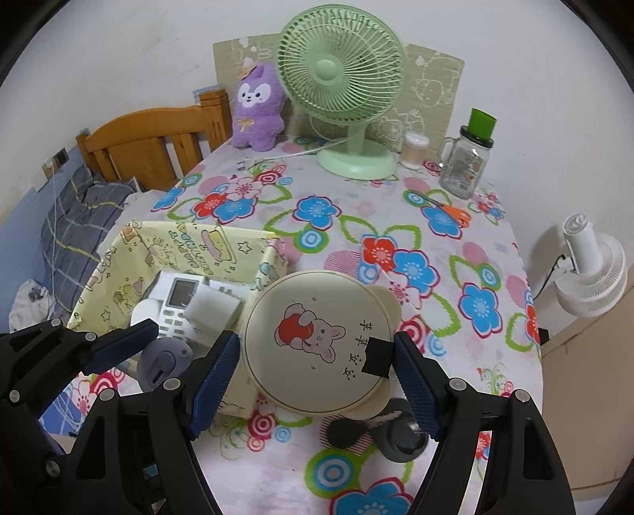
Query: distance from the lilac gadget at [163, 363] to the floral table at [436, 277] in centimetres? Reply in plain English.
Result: Going straight from the lilac gadget at [163, 363] to the floral table at [436, 277] covers 31.8 cm.
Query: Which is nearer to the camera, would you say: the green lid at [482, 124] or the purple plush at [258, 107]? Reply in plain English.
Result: Of the green lid at [482, 124] and the purple plush at [258, 107], the one in front from the camera's view is the green lid.
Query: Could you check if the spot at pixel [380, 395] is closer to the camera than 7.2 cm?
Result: No
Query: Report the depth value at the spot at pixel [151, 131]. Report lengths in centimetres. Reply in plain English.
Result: Seen from the camera, the spot at pixel [151, 131] lies at a depth of 57.6 cm.
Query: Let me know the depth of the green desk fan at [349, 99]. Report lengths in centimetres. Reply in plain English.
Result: Relative to the camera, the green desk fan at [349, 99] sits at a depth of 28.8 cm.
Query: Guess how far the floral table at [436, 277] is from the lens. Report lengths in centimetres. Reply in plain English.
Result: The distance between the camera and the floral table at [436, 277] comes out to 30.3 cm.
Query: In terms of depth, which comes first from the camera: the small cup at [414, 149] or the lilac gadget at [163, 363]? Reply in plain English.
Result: Comparing the small cup at [414, 149] with the lilac gadget at [163, 363], the nearer to the camera is the lilac gadget.
